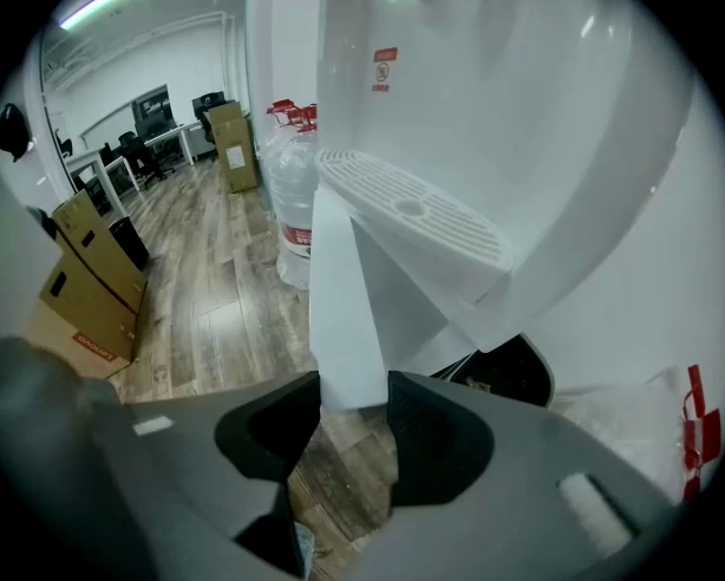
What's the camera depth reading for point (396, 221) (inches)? 3.8 inches.
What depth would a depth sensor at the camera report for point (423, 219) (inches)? 3.8 inches.
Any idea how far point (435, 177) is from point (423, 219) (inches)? 2.0 inches.
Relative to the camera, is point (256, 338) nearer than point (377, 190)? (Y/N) N.
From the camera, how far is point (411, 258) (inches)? 5.0 inches.
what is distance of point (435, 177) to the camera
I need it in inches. 4.5 inches.
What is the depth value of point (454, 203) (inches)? 4.2 inches.
